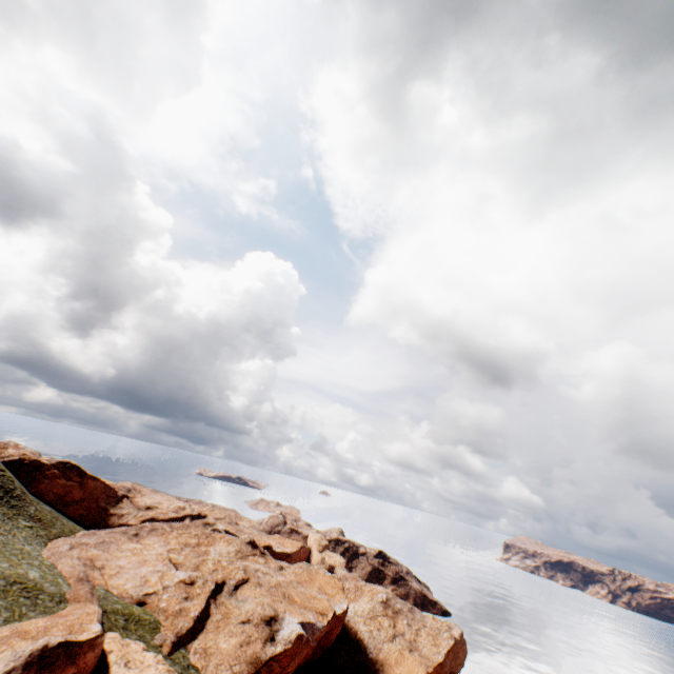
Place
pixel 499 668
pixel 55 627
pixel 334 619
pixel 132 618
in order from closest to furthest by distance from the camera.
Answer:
pixel 55 627
pixel 132 618
pixel 334 619
pixel 499 668

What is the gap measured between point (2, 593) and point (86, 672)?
33.7 ft

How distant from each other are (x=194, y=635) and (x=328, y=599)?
796 inches

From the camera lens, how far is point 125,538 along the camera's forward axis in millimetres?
48469

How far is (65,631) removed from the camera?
22.9m

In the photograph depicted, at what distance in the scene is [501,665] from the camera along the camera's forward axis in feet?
219

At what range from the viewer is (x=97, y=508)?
59625 millimetres

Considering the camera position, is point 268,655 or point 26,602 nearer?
point 26,602

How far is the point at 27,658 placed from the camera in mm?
17969

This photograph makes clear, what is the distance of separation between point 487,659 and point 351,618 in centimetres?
3262

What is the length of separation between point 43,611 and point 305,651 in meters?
23.7

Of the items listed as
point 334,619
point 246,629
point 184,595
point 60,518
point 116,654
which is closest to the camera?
point 116,654

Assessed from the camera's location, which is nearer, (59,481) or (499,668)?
(59,481)

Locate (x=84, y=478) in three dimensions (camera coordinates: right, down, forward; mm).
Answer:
(-44649, 25074, 59656)

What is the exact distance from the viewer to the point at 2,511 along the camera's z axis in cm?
3962

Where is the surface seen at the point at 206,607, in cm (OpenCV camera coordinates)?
(-1411, 2931, 3656)

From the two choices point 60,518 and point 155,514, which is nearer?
point 60,518

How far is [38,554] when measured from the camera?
3547cm

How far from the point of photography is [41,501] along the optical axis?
50562 mm

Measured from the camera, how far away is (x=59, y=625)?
76.6 ft

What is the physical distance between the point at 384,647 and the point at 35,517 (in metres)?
52.6

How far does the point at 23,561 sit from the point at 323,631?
31.3 m

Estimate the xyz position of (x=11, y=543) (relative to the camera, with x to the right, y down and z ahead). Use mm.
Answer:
(-33247, 21108, 34375)
